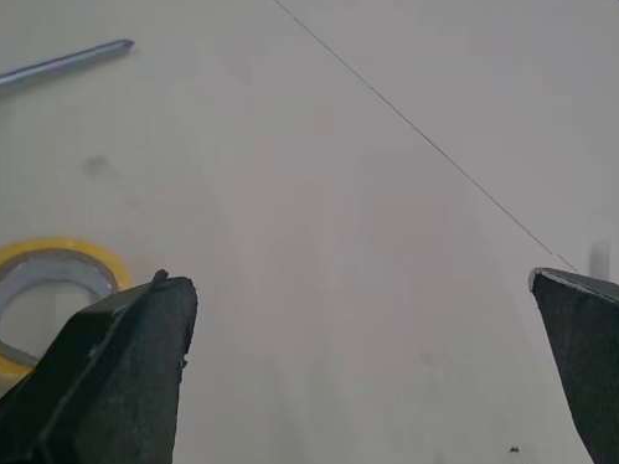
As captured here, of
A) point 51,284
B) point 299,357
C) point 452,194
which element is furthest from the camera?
point 452,194

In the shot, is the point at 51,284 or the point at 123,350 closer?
the point at 123,350

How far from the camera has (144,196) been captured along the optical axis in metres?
0.20

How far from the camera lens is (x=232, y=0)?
0.890 feet

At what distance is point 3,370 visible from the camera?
0.14 metres

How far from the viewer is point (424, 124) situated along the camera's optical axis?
287mm

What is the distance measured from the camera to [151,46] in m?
0.23

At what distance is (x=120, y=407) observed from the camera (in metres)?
0.07

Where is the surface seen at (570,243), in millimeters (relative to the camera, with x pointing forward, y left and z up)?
(289, -160, -7)

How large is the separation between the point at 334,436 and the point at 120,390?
13.1 centimetres

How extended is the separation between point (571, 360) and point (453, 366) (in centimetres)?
13.6

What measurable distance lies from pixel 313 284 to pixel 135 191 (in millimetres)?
81

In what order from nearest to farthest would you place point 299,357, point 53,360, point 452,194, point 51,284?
point 53,360, point 51,284, point 299,357, point 452,194

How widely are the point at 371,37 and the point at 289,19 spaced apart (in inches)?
2.18

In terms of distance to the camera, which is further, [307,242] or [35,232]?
[307,242]

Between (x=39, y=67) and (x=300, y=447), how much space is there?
0.18 m

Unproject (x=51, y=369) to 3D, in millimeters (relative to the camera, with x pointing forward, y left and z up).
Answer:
(62, 32, -17)

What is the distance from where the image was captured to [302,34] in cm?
28.1

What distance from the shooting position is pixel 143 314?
0.251ft

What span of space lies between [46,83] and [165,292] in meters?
0.16

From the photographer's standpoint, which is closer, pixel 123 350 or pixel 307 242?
pixel 123 350

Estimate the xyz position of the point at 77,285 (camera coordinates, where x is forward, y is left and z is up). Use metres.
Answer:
(0.162, 0.076, -0.018)

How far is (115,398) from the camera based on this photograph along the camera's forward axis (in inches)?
2.51
